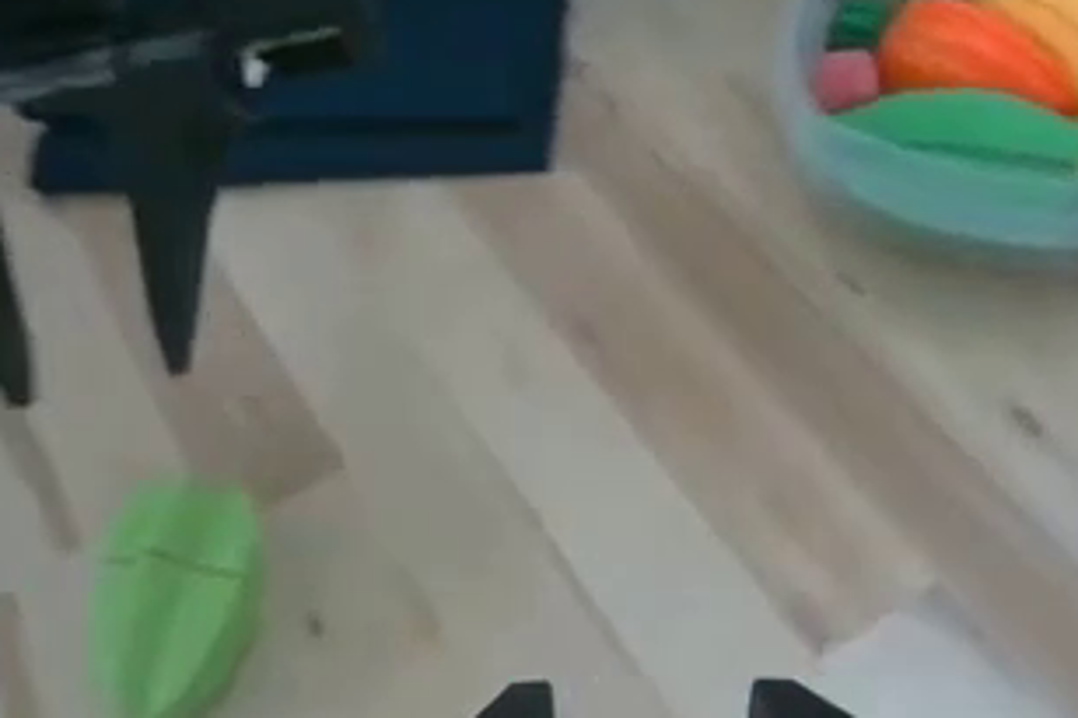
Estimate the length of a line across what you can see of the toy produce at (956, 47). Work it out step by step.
Real span ≈ 5.9 cm
Edges: (888, 38), (1064, 63)
Span in the image = √((1064 − 888)² + (63 − 38)²) = 178 px
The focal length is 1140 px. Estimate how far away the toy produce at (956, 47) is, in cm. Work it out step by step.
Distance from the camera = focal length × real span ÷ span in the image = 1140 × 5.9 ÷ 178 = 37.8 cm
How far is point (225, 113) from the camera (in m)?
0.292
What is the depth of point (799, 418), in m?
0.372
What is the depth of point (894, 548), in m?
0.344
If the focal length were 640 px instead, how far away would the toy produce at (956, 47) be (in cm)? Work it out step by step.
Distance from the camera = focal length × real span ÷ span in the image = 640 × 5.9 ÷ 178 = 21.2 cm
